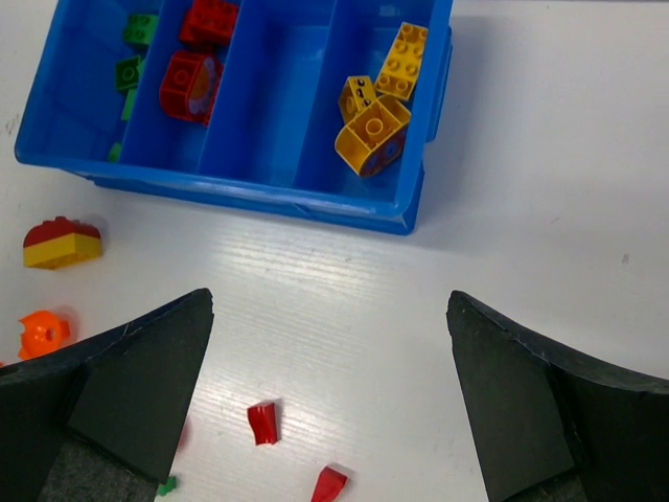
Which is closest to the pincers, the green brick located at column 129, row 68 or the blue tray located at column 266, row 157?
The blue tray.

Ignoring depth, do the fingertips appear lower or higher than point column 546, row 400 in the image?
Higher.

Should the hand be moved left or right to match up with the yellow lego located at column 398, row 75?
Right.

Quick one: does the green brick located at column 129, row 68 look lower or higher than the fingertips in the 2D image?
Higher.

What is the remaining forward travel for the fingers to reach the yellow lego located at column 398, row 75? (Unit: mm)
243 mm.

